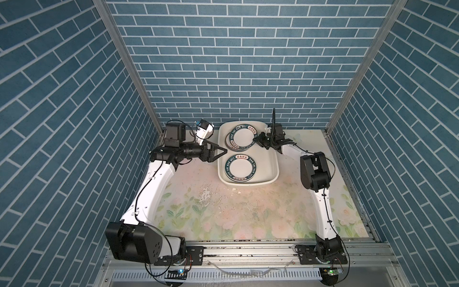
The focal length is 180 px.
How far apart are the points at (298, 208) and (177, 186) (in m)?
0.653
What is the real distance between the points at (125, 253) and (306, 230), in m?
0.729
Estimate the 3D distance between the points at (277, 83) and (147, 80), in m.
0.728
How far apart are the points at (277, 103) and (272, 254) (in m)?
0.817
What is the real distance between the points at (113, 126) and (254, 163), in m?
0.720
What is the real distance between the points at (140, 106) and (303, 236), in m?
1.104
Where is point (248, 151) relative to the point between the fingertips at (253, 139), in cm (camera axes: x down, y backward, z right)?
7.7, -0.2, -3.1
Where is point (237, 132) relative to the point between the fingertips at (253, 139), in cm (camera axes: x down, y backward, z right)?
-4.9, -5.2, -10.0
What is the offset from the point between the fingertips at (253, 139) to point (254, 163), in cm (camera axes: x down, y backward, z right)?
14.2, 6.5, -0.1
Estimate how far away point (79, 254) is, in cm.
62.2
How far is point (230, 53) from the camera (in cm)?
87.3
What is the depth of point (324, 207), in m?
0.656
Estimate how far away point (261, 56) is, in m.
0.883
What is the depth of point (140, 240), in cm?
38.7
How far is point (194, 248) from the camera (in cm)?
76.5
